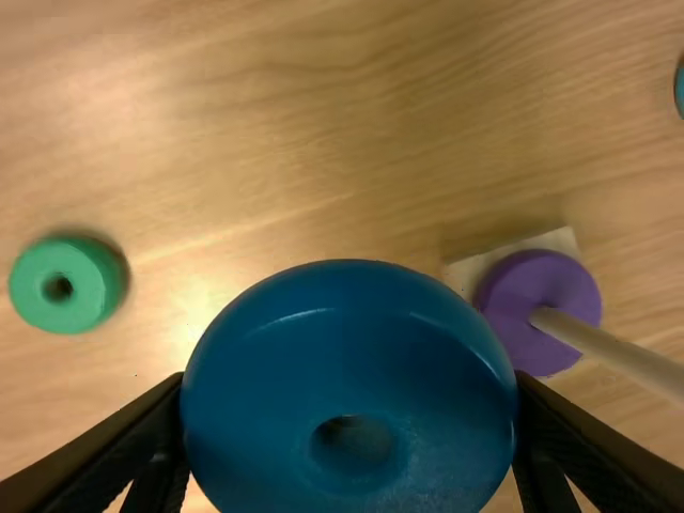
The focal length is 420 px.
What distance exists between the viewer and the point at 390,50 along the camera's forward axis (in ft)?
0.81

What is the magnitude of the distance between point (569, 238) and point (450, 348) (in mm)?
220

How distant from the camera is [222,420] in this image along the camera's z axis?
7.5 cm

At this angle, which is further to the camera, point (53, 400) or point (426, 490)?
point (53, 400)

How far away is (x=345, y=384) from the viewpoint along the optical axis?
0.07m

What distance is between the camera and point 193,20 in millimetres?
234

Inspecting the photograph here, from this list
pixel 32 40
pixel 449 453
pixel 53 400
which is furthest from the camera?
pixel 53 400

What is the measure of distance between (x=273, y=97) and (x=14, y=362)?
0.735 ft

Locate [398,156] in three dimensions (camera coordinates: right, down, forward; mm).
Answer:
(32, -60, 257)

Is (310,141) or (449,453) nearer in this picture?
(449,453)

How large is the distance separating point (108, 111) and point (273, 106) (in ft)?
0.31

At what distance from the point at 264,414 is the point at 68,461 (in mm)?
29

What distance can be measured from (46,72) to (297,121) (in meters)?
0.14

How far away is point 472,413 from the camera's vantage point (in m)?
0.07

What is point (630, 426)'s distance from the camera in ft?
0.99

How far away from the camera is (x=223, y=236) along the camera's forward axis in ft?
0.83

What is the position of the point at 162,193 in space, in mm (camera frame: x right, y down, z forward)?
(-108, -36, 246)

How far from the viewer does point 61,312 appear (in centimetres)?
23.2

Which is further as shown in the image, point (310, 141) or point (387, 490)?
point (310, 141)

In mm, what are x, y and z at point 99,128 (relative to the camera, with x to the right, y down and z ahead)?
(-141, -72, 238)

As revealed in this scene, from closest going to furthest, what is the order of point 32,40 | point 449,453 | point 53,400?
point 449,453 → point 32,40 → point 53,400

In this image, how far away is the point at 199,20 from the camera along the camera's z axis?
0.770 feet

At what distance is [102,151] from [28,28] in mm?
73
